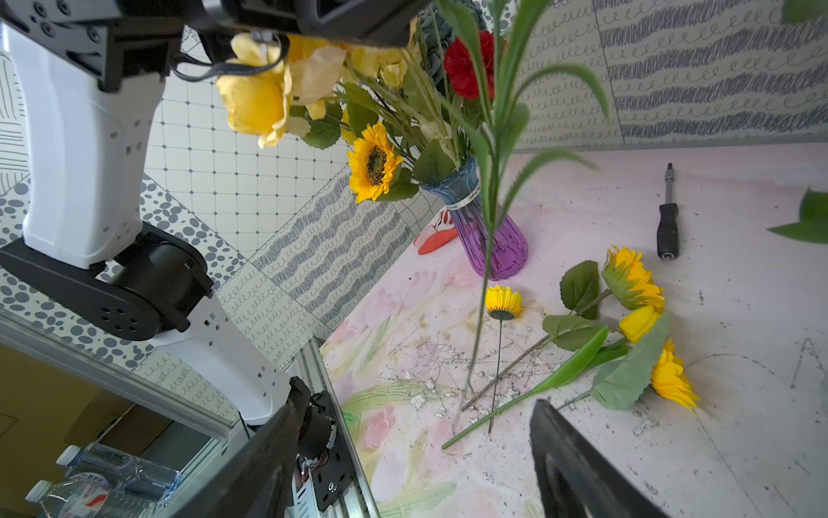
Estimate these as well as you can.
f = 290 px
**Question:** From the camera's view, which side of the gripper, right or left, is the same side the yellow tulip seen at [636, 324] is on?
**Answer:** right

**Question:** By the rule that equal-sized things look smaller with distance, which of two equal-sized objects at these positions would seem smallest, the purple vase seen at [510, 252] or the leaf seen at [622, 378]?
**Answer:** the purple vase

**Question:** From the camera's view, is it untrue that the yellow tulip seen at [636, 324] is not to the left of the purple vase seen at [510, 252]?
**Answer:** no

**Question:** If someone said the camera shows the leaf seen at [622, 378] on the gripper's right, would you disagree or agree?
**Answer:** agree

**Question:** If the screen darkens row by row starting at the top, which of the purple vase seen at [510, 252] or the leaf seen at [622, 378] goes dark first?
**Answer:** the purple vase

